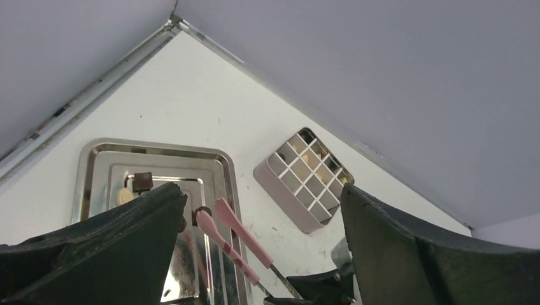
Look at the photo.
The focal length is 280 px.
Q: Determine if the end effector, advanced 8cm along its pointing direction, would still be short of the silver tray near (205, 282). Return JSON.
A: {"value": false}
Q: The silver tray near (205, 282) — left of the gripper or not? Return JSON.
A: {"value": true}
